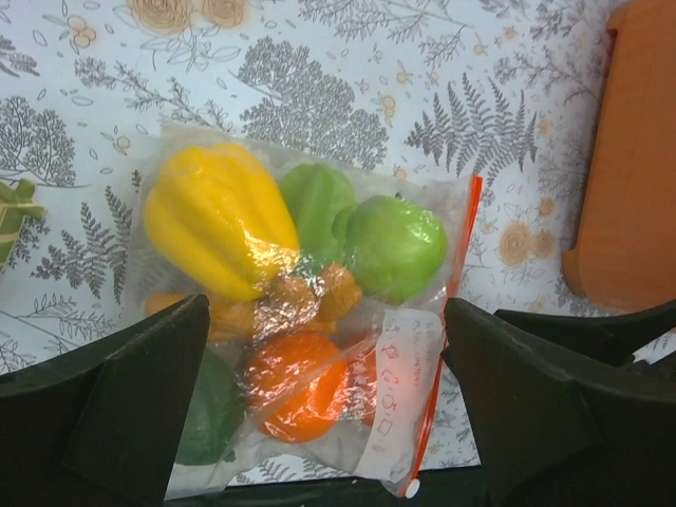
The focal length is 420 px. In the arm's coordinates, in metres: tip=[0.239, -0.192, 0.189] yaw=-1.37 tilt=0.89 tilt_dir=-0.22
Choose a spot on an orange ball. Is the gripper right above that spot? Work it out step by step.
Orange ball: pixel (292, 359)
Where the gripper would land: (258, 278)
Offset right in the picture ≈ 0.027 m
Offset up in the picture ≈ -0.053 m
Picture right, in the arm's axes = (cos(yaw), sin(yaw)) = (cos(-1.37), sin(-1.37)) = (0.199, -0.980)
Picture up, in the arm's axes = (-sin(yaw), cos(yaw)) = (0.980, 0.199)
Move = offset right × picture right + offset up × picture up = 0.027 × (0.199, -0.980) + (-0.053) × (0.980, 0.199) = (-0.047, -0.037) m
Goal = tip + move = (0.239, -0.192) + (-0.047, -0.037) = (0.192, -0.229) m
Distance to move = √((-0.047)² + (-0.037)²) = 0.060 m
Lined up (within 0.02 m)? 0.060 ≥ 0.02, so no
